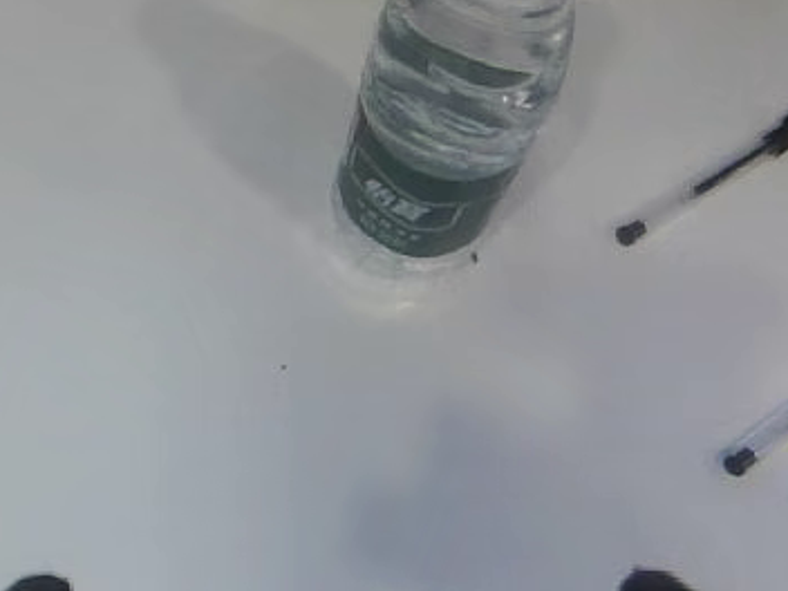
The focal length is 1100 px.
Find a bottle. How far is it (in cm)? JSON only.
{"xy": [466, 63], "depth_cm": 30.8}
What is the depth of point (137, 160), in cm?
42.0
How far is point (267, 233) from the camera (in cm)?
41.7
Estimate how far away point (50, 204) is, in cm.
40.9
